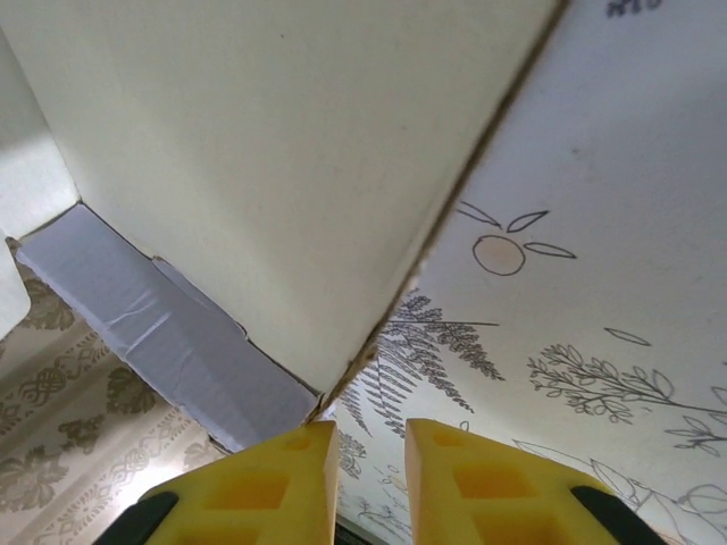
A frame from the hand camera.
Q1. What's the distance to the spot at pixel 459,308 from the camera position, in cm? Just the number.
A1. 8.2

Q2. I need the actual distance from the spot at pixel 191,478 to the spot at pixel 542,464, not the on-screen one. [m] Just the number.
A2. 0.055

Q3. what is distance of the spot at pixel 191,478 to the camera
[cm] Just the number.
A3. 6.7

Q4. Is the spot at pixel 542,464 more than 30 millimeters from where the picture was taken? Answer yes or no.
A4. yes

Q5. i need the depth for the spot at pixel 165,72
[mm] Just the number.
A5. 84

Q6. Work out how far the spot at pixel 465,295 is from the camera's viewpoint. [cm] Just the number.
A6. 7.9

